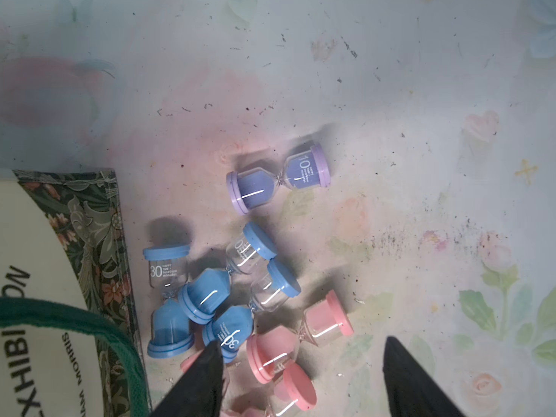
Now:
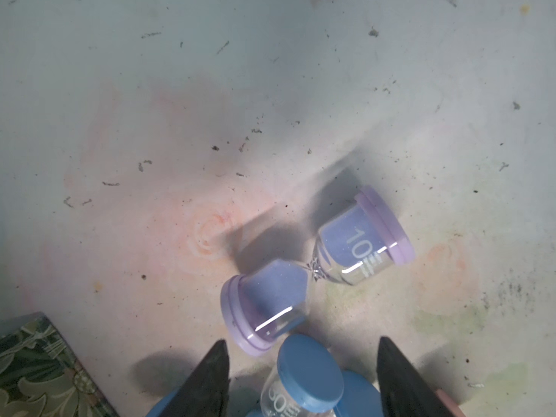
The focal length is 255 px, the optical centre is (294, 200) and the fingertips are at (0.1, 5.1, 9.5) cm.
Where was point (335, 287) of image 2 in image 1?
[288, 205]
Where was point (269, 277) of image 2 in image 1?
[254, 175]
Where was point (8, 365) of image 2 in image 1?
[84, 189]
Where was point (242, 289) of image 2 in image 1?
[239, 176]
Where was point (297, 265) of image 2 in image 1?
[271, 175]
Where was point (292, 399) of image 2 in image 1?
[249, 243]
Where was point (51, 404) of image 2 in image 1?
[92, 226]
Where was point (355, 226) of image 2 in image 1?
[305, 157]
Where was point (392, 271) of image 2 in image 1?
[322, 205]
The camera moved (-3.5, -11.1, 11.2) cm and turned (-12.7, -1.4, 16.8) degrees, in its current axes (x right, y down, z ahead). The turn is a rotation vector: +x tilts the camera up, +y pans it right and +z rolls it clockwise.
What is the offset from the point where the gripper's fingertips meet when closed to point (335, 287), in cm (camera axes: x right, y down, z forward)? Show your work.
Same point in image 1: (288, 205)
Lens distortion: small
With the camera's turn undone = (288, 205) rotated by (12.7, 1.4, -16.8) degrees = (287, 149)
Shift in y = 149 - 287 = -138 px
Pixels from centre = 149 - 200 = -51 px
Depth = (focal length * move down - pixels from centre * move ahead) / shift = (255 * (-11.1) - (-51) * 11.2) / (-138) = (-2830.5 - (-571.2)) / (-138) = -2259.3 / (-138) = 16.4 cm
Right of the camera: about 2.6 cm
Down from the camera: about 5.2 cm
From the fingertips = (right, down, depth) - fingertips = (2.6, 5.2, 16.4) - (0.1, 5.1, 9.5) = (2.5, 0.1, 6.9) cm
Is that point where the fingertips would close? no
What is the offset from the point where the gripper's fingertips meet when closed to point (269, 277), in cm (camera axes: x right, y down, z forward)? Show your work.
Same point in image 1: (254, 175)
Lens distortion: small
With the camera's turn undone = (254, 175) rotated by (12.7, 1.4, -16.8) degrees = (245, 129)
Shift in y = 129 - 277 = -148 px
Pixels from centre = 129 - 200 = -71 px
Depth = (focal length * move down - pixels from centre * move ahead) / shift = (255 * (-11.1) - (-71) * 11.2) / (-148) = (-2830.5 - (-795.2)) / (-148) = -2035.3 / (-148) = 13.8 cm
Right of the camera: about -1.3 cm
Down from the camera: about 3.9 cm
From the fingertips = (right, down, depth) - fingertips = (-1.3, 3.9, 13.8) - (0.1, 5.1, 9.5) = (-1.4, -1.2, 4.3) cm
Is that point where the fingertips would close? no
